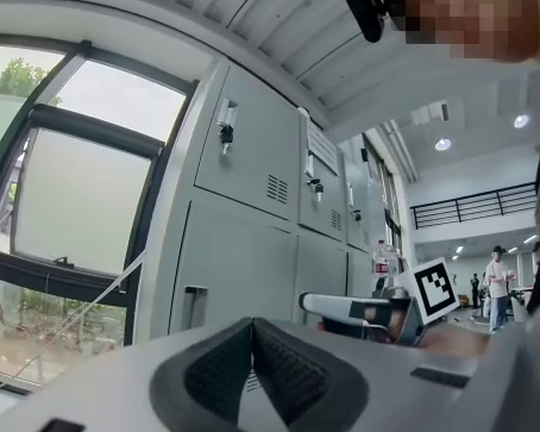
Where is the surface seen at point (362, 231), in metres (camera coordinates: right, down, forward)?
(0.420, 0.066, 0.782)

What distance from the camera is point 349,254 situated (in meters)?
0.653

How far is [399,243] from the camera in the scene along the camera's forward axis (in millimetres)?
4437

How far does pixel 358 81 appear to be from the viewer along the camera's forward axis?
1.365 m

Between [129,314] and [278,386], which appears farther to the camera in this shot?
[129,314]

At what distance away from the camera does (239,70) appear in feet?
1.525

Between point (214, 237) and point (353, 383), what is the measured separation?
0.305 metres

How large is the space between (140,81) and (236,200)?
1.415 m

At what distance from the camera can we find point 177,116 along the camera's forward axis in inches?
40.67

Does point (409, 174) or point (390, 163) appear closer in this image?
point (390, 163)

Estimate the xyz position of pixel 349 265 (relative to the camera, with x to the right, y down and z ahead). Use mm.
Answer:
(299, 183, 639)

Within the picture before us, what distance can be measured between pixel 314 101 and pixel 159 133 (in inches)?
53.70

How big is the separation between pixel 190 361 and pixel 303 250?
442 millimetres

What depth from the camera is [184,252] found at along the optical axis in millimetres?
276

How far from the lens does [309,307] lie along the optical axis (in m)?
0.206

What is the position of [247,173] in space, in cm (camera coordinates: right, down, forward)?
(-4.9, -9.8, 40.2)

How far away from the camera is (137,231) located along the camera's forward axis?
30.03 inches

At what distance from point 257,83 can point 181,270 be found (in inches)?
22.48

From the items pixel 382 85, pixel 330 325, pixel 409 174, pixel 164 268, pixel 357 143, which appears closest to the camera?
pixel 330 325

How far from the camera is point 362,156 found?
2477 mm

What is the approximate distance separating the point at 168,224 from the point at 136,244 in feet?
2.311

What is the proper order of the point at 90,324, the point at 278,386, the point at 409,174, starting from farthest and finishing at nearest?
the point at 409,174 > the point at 90,324 > the point at 278,386

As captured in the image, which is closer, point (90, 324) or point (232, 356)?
point (232, 356)
